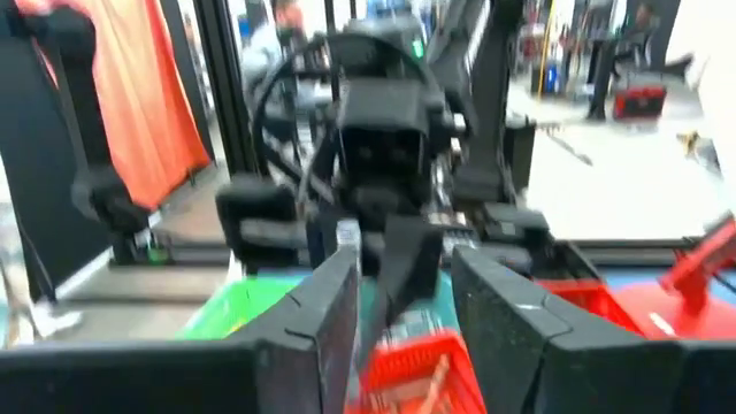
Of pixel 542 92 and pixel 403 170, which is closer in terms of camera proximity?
pixel 403 170

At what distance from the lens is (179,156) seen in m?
3.25

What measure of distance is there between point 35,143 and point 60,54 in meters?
1.80

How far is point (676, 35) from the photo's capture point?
404.1cm

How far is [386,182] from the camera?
8.50 inches

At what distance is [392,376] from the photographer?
375 mm

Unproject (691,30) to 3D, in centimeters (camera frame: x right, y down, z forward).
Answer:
(346.4, -186.3, 395.0)

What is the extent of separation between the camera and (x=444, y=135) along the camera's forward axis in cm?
20.0

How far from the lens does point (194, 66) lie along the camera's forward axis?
10.973 ft

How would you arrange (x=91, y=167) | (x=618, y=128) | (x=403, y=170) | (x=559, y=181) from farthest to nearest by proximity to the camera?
(x=618, y=128), (x=559, y=181), (x=91, y=167), (x=403, y=170)

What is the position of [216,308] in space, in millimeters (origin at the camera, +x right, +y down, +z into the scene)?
(-185, 127, 458)

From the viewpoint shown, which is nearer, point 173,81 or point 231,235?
point 231,235

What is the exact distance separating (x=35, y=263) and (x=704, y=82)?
2447mm

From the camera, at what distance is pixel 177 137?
322.4 cm

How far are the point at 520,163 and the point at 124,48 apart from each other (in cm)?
291.9

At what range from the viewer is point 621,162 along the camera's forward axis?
332.1 centimetres

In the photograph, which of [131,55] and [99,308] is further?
[131,55]

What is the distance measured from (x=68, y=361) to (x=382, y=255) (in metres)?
0.16

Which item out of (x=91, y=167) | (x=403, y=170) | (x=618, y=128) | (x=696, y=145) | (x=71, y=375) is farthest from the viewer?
(x=618, y=128)

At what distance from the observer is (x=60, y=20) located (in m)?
0.52

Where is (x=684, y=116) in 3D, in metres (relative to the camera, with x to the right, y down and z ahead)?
(3.439, -0.958, 3.998)

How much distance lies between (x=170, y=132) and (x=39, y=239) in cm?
151.5

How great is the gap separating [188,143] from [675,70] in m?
5.20
